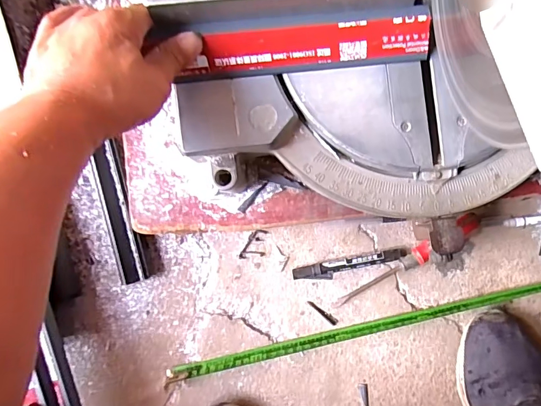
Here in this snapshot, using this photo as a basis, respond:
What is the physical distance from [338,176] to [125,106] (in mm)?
197

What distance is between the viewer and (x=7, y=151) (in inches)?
10.18

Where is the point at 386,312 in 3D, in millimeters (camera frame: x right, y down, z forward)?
(141, 131, 496)

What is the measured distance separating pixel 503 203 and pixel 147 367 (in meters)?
0.465

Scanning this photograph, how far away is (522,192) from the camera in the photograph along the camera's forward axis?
45.4 cm

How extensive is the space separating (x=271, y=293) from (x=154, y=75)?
277 mm

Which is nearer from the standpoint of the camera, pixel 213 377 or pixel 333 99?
pixel 333 99

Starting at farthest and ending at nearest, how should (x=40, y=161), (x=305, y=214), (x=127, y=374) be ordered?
(x=127, y=374) > (x=305, y=214) > (x=40, y=161)

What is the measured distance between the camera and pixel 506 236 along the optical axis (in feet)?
1.587

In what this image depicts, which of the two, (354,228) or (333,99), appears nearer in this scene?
(333,99)

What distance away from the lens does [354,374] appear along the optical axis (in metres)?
0.501

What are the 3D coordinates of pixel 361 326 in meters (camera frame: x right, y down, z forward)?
(0.109, 0.145, 0.489)

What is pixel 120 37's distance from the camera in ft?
1.065

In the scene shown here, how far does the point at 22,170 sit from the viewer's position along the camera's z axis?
257 millimetres

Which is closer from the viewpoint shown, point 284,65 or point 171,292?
point 284,65

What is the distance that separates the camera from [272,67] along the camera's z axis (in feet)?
1.268

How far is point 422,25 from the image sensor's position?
14.10 inches

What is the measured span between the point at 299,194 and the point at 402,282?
0.550 feet

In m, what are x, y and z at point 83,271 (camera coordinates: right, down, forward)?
(-0.204, 0.075, 0.516)

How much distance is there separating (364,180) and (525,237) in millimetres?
244

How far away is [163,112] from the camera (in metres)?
0.479

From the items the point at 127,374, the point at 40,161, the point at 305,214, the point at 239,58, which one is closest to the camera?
the point at 40,161

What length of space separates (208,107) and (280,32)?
0.096 meters
